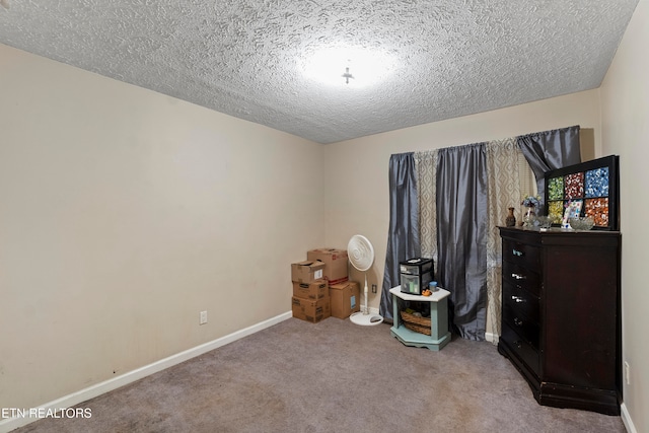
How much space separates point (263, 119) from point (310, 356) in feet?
8.16

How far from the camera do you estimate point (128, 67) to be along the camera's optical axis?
6.98 ft

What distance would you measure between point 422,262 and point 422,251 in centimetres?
38

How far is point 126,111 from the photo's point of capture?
2.38 m

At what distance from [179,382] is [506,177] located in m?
3.48

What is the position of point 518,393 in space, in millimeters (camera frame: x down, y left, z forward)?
(1293, -1415, 2176)

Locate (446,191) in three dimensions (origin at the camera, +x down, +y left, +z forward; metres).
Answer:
(-0.28, -1.35, 3.29)

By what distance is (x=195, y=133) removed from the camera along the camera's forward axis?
9.35ft

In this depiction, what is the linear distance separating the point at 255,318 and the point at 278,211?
1.28 m

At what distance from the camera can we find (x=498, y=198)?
3002mm

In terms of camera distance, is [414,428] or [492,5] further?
[414,428]

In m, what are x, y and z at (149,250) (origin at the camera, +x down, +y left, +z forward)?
(0.29, 1.49, 2.54)

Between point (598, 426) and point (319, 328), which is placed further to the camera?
point (319, 328)

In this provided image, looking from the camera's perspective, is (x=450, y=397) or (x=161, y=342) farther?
(x=161, y=342)

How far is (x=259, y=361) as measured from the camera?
271 centimetres

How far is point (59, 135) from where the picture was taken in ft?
6.77

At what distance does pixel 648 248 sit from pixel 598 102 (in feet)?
5.67

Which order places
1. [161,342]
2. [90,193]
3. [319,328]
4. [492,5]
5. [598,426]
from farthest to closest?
[319,328], [161,342], [90,193], [598,426], [492,5]

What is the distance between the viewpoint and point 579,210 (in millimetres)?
2273

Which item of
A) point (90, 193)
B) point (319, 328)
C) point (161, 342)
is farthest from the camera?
point (319, 328)

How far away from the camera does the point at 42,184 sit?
6.53ft

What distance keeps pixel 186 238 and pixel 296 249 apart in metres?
1.49

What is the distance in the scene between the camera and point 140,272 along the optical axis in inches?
97.7
